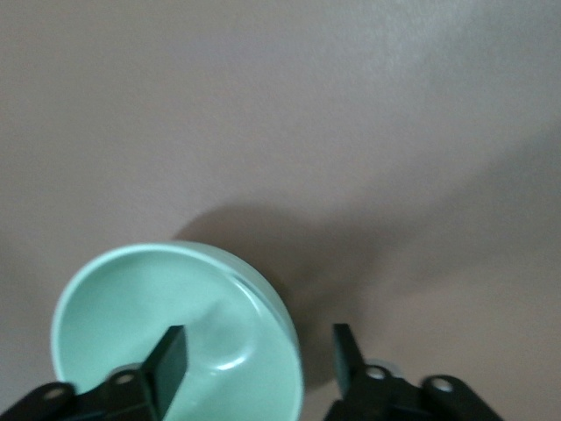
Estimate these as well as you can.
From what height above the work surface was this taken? 194 mm.
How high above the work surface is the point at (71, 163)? 0 mm.
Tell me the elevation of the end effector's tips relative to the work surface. 48 mm.
